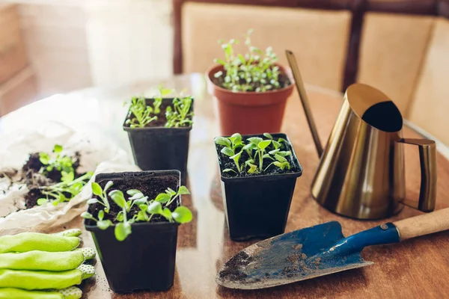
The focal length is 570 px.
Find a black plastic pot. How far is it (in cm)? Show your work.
Location: (138, 247)
Edges: (135, 173), (139, 288)
Apparent span = sqrt((139 - 135)^2 + (288 - 173)^2) = 115 px
Physical span ≈ 11.8 cm
Distance = focal length * physical span / apparent span = 570 * 11.8 / 115 = 58.5 cm
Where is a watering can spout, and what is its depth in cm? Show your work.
Location: (304, 100)
Edges: (288, 50), (320, 157)
Apparent span = sqrt((320 - 288)^2 + (157 - 50)^2) = 112 px
Physical span ≈ 14.3 cm
Distance = focal length * physical span / apparent span = 570 * 14.3 / 112 = 72.8 cm
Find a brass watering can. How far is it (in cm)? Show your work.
Location: (367, 156)
Edges: (287, 50), (399, 210)
Apparent span = sqrt((399 - 287)^2 + (210 - 50)^2) = 195 px
Physical span ≈ 23.6 cm
Distance = focal length * physical span / apparent span = 570 * 23.6 / 195 = 69.0 cm
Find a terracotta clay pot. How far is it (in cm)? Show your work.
Location: (248, 107)
Edges: (215, 102), (283, 112)
Apparent span = sqrt((283 - 215)^2 + (112 - 102)^2) = 69 px
Physical span ≈ 9.5 cm
Distance = focal length * physical span / apparent span = 570 * 9.5 / 69 = 78.5 cm
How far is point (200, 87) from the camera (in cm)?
104.4
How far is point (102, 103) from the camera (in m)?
0.95
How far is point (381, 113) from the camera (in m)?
0.71
